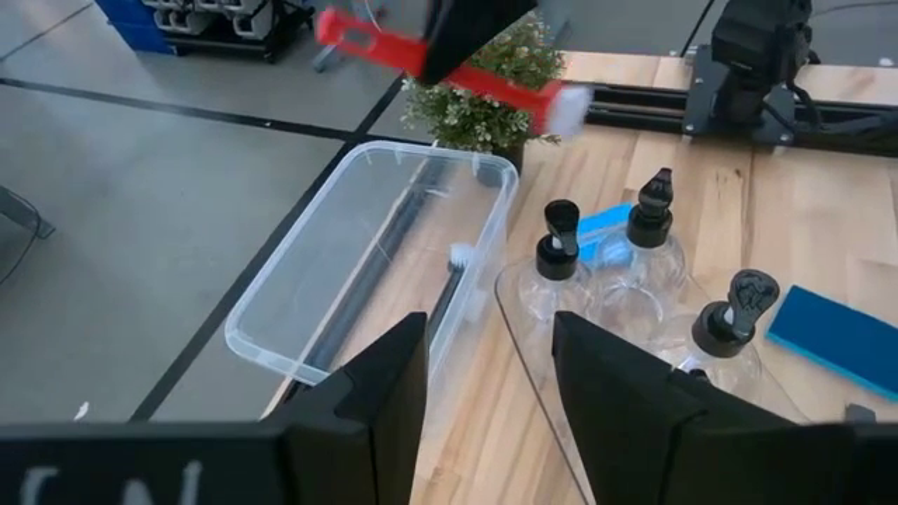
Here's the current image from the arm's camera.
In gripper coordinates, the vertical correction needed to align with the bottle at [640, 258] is 6.6 centimeters down.
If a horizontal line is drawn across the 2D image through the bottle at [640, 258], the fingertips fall below it.
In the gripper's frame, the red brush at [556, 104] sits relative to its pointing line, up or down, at 4.8 centimeters up.
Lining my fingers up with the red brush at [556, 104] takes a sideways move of 6.0 centimeters to the right.
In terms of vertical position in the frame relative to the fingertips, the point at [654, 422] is further down.
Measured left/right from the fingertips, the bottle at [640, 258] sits 13.4 centimeters to the right.
